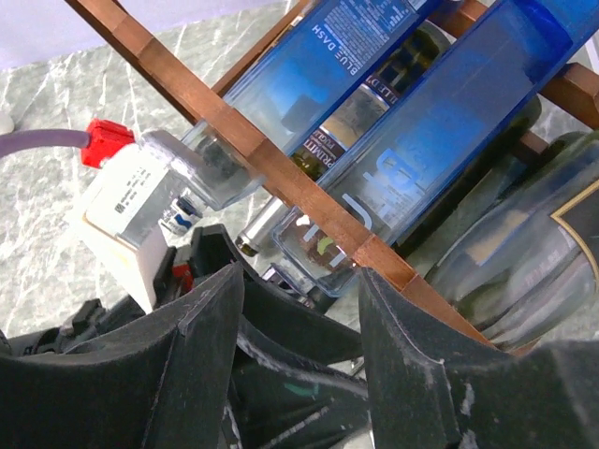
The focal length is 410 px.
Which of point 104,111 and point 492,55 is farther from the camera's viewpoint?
point 104,111

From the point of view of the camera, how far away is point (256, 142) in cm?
20.5

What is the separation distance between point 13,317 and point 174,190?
0.489m

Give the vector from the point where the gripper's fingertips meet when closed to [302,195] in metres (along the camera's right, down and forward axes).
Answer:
(0.002, -0.033, 0.054)

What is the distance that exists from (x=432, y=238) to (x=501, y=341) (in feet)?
0.506

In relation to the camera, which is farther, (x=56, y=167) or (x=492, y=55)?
(x=56, y=167)

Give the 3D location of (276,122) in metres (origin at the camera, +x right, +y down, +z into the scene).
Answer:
(-0.016, -0.071, 0.283)

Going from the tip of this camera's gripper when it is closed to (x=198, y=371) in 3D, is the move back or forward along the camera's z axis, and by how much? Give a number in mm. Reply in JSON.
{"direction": "back", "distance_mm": 54}

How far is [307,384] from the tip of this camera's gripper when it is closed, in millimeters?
66

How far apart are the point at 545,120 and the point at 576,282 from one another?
0.800 feet

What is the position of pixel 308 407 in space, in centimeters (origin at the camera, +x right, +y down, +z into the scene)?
(0.4, 8.5, 18.8)

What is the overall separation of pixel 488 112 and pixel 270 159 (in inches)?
5.69

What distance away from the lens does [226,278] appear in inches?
4.97

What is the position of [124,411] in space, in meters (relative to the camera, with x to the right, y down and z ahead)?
(-0.026, 0.027, 0.060)

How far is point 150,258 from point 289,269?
0.110m

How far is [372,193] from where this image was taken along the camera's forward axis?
249 millimetres

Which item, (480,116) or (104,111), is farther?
(104,111)

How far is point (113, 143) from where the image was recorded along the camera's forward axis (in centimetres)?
18.1

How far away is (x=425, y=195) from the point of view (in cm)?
24.9

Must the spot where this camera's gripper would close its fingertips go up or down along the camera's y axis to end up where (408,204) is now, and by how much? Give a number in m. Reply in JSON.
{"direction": "up", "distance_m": 0.030}

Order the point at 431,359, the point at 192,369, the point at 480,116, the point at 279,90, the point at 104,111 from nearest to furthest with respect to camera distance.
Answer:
the point at 431,359, the point at 192,369, the point at 480,116, the point at 279,90, the point at 104,111

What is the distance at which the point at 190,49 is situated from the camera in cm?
55.3

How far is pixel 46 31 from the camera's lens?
567 millimetres

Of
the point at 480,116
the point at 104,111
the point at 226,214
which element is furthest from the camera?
the point at 104,111

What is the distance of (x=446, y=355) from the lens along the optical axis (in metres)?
0.069

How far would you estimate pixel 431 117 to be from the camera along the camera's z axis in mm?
248

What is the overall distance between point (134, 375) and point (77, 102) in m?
0.619
